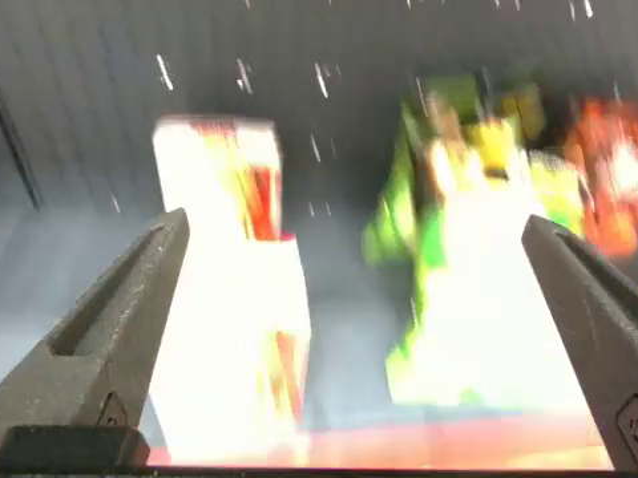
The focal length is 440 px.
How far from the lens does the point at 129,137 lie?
1.366 ft

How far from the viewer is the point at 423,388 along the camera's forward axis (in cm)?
34.1

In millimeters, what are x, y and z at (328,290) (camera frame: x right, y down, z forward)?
(10, 51, 431)

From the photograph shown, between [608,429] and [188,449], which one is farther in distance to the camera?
[188,449]

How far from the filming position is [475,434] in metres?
0.33

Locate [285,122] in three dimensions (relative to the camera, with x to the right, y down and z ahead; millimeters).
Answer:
(-32, -110, 417)

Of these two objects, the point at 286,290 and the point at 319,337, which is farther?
the point at 319,337

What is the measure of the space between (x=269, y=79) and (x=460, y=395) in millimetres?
310

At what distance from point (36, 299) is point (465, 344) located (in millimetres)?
373

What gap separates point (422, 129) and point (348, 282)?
16.3 centimetres

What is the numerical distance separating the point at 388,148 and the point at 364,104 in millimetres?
53

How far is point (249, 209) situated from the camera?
0.35 m

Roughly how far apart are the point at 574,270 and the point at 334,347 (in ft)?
0.99

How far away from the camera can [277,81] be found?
39.2cm

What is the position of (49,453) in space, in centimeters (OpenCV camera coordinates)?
(-3.6, 2.9, 5.9)

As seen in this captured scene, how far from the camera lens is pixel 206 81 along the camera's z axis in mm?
389

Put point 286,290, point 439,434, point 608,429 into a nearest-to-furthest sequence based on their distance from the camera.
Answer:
point 608,429, point 286,290, point 439,434

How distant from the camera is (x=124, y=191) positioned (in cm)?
45.2

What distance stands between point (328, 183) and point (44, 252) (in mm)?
296

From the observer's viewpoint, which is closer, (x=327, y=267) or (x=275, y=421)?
(x=275, y=421)

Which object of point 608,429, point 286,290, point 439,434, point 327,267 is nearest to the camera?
point 608,429

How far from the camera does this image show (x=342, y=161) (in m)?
0.45

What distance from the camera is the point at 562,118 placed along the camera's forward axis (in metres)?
0.43
